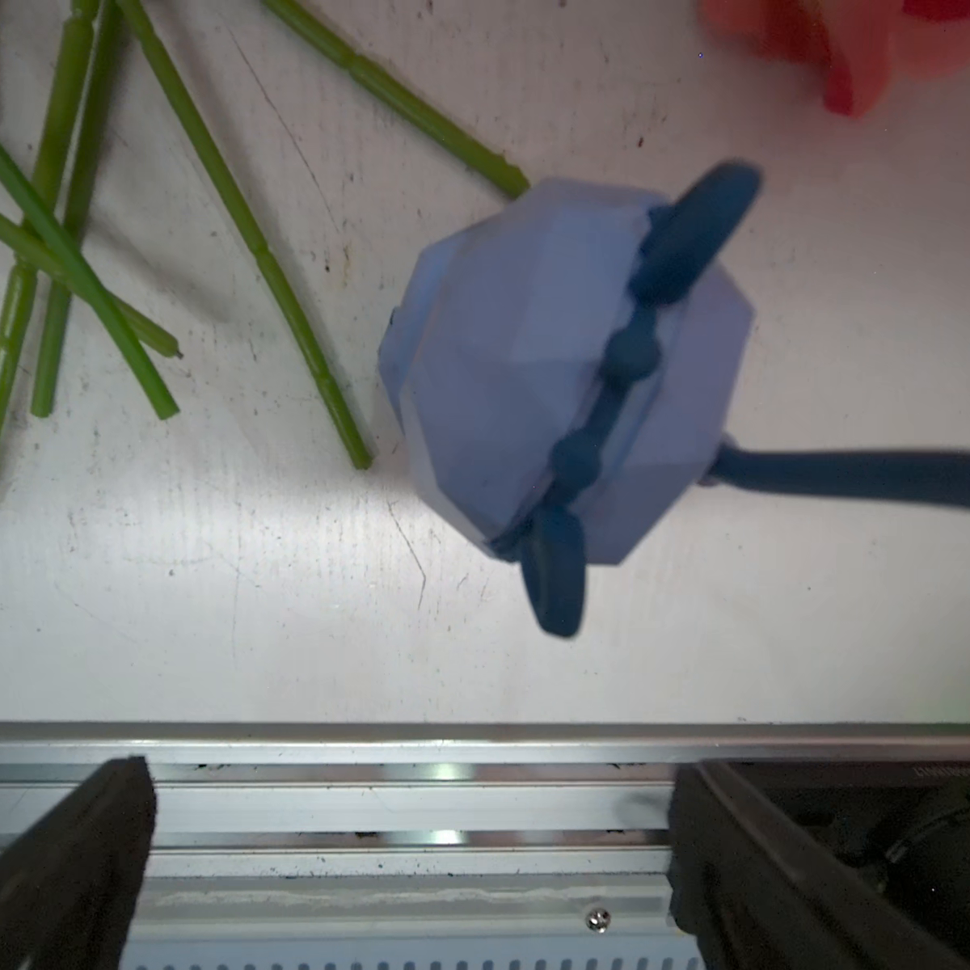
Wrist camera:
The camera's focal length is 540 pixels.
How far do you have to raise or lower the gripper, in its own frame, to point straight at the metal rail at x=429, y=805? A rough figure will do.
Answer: Down by 4 inches
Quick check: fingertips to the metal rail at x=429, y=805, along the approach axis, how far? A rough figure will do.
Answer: 3 inches
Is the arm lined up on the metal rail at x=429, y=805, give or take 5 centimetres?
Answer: No
